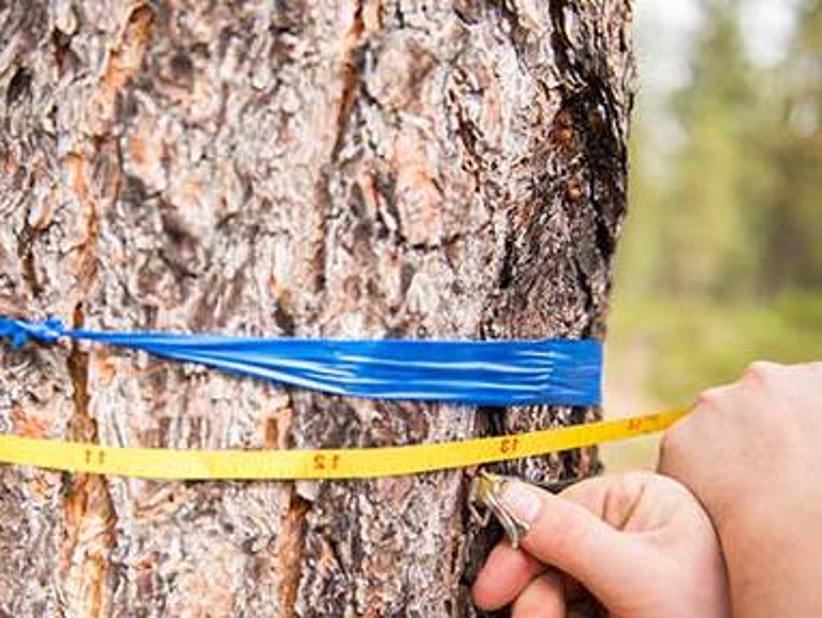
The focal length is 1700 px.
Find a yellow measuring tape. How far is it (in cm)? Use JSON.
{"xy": [257, 459], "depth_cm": 60.7}
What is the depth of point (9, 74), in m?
0.600
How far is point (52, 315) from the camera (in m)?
0.606
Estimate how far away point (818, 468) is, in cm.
63.1
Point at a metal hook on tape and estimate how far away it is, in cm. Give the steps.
Position in the image: (495, 507)
Opposite edges: (468, 504), (577, 481)
Apparent size = sqrt((577 - 468)^2 + (504 - 481)^2) = 111 px
Physical size: about 4.3 cm
Depth = focal length * physical size / apparent size = 1700 * 4.3 / 111 = 65.9 cm
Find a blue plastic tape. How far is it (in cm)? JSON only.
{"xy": [308, 358], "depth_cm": 60.4}
